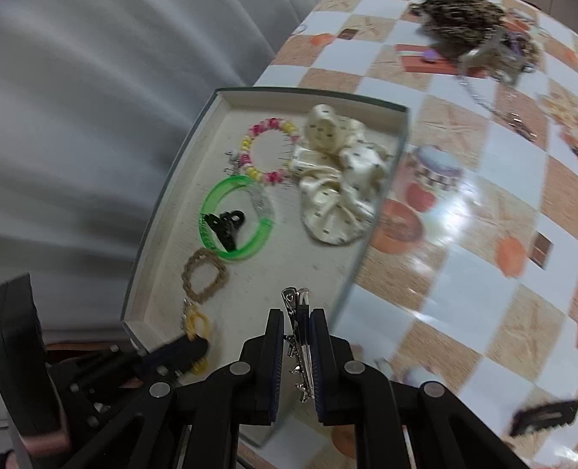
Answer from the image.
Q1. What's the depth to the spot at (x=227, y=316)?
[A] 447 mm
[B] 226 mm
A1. B

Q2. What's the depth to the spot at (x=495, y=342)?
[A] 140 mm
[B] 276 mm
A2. A

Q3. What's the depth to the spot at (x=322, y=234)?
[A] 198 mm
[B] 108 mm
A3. A

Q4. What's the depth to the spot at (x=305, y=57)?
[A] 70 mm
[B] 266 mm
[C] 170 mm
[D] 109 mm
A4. B

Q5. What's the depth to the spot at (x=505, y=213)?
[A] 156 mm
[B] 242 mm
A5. A

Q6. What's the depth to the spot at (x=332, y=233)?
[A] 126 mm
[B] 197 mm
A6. B

